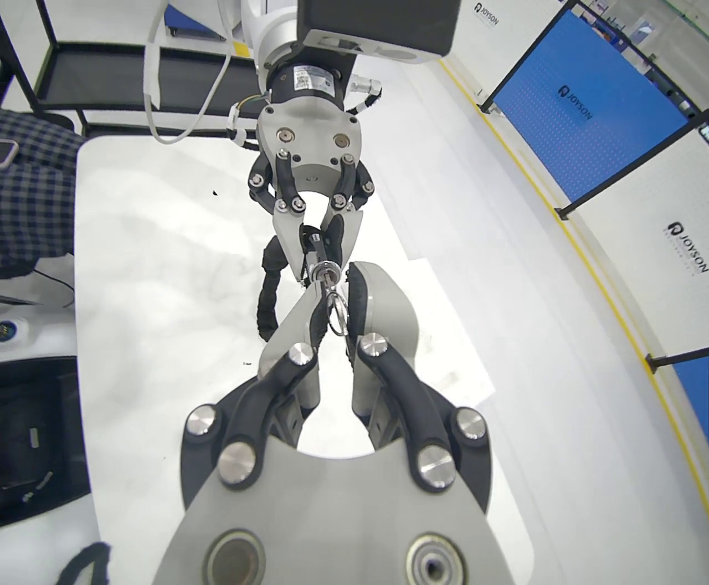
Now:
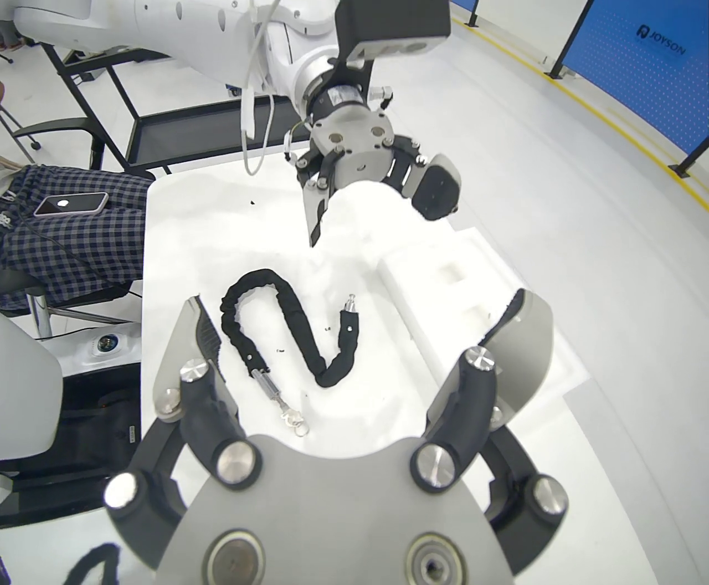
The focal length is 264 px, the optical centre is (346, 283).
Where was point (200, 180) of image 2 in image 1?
[149, 152]
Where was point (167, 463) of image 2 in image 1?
on the gripper
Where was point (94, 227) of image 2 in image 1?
[1, 188]
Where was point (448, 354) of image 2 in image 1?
hidden
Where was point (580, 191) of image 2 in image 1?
[488, 218]
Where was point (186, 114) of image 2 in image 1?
[116, 50]
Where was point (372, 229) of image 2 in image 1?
hidden
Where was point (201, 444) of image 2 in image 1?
on the gripper
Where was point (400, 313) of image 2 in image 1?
hidden
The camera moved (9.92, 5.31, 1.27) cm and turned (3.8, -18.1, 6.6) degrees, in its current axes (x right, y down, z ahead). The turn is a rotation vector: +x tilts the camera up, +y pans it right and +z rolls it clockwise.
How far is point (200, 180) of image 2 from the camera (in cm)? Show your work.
In image 1: (149, 152)
Lens distortion: too large to triangulate
Estimated depth ≈ 58.8 cm
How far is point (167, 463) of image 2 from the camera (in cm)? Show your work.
In image 1: it moves with the camera, so can't triangulate
Estimated depth ≈ 7.0 cm
